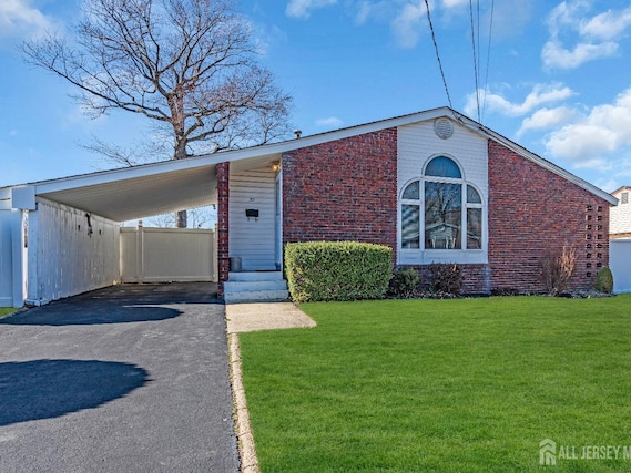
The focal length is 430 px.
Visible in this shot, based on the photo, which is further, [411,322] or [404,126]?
[404,126]

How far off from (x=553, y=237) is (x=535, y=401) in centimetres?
1080

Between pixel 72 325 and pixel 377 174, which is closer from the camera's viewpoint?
pixel 72 325

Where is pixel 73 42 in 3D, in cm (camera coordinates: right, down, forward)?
(-1015, -814, 1765)

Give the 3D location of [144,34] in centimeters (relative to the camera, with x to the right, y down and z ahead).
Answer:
(-742, -876, 1836)

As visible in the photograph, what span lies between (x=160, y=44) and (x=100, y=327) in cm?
1608

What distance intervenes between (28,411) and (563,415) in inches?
153

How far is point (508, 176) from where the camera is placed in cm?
1214

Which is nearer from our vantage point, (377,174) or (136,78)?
(377,174)

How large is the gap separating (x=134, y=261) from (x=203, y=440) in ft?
51.0

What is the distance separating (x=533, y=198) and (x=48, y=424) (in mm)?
12659

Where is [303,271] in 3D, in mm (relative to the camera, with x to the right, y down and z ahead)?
(-261, 748, 8996)

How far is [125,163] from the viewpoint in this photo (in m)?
20.6

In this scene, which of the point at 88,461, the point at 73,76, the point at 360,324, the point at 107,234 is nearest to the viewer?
the point at 88,461

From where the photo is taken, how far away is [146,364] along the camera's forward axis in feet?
14.6

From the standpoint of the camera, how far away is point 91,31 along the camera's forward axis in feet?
58.2

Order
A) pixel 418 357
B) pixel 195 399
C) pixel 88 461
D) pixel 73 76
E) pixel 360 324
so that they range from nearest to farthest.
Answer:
1. pixel 88 461
2. pixel 195 399
3. pixel 418 357
4. pixel 360 324
5. pixel 73 76

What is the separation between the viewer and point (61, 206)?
1032cm

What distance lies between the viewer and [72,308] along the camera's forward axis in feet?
27.9

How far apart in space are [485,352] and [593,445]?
221 centimetres

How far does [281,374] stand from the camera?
12.7ft

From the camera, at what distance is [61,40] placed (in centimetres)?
1729

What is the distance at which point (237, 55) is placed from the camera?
19.9 meters
